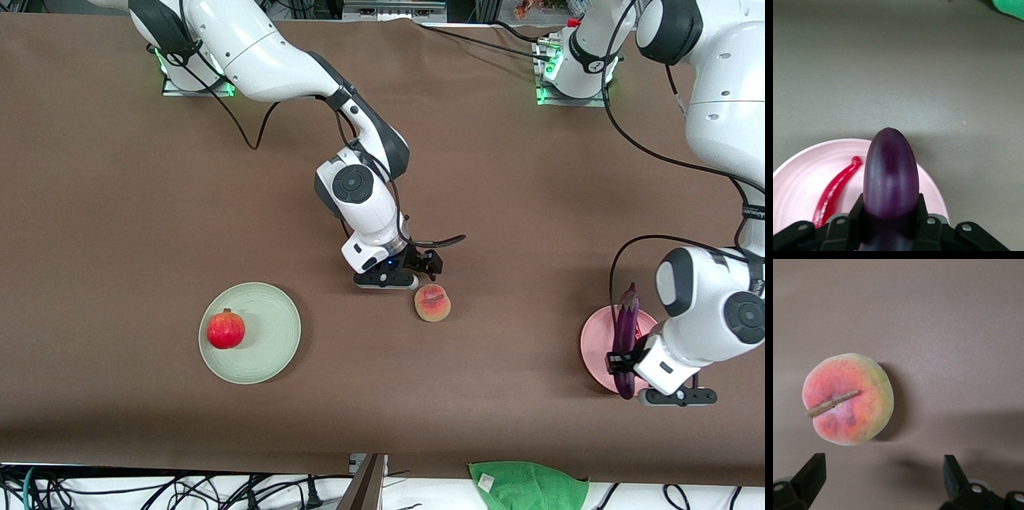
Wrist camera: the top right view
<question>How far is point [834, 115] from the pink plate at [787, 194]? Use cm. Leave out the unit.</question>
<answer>9.4</answer>
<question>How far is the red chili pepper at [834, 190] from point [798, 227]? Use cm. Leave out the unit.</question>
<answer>10.2</answer>
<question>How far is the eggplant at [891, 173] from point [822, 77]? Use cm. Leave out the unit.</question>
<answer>15.9</answer>
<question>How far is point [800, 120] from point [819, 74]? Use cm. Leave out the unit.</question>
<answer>5.5</answer>
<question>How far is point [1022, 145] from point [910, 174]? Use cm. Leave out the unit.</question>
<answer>17.1</answer>
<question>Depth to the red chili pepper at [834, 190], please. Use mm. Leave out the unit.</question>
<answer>208</answer>
